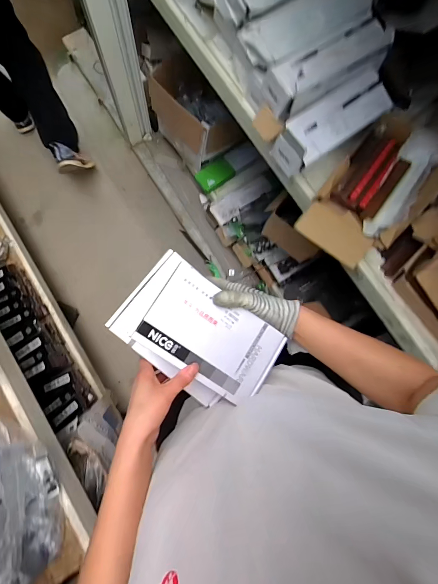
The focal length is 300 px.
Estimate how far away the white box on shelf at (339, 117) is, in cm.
63.9
